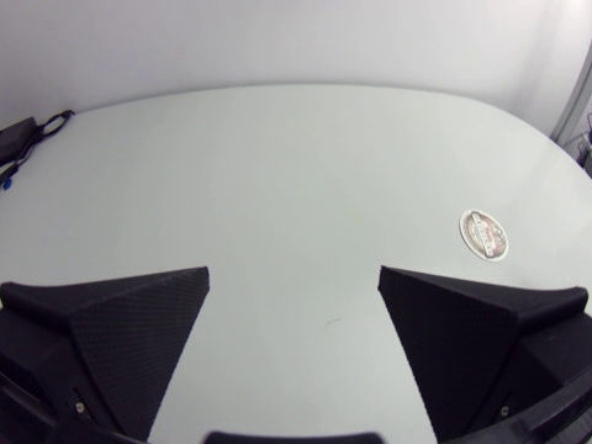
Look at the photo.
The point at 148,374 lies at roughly 0.065 metres from the camera.
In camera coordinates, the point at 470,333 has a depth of 0.059 metres.
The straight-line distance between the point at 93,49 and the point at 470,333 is 0.741 metres.
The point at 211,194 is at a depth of 0.387 metres.
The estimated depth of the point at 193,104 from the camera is 0.544 metres.
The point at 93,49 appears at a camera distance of 0.416 metres.
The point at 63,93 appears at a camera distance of 0.467 metres.
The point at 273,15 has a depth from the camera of 0.472 metres.
